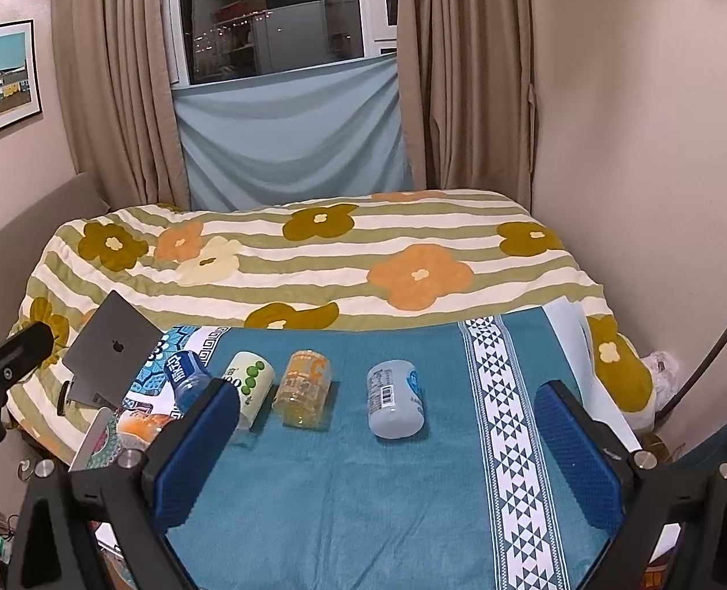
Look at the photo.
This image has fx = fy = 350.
From the camera's viewpoint, is the surface at (x=213, y=424) closer in than the pale blue cup seen at (x=395, y=397)? Yes or no? Yes.
I need to know which of the white cup seen at (x=251, y=386) and the surface at (x=462, y=214) is farther from the camera. It would be the surface at (x=462, y=214).
How far away does the surface at (x=409, y=348) sit from the point where this was shot (mm)? Roughly is fine. The depth is 502mm.
Which object has the greater depth, the surface at (x=539, y=71) or the surface at (x=206, y=453)? The surface at (x=539, y=71), by depth.
Okay, the surface at (x=524, y=47) versus the surface at (x=477, y=391): which one's closer to the camera? I'd say the surface at (x=477, y=391).
What's the 3D distance the surface at (x=409, y=348) to the white cup seen at (x=251, y=386) (mm)? Roughly is fine. ~227mm
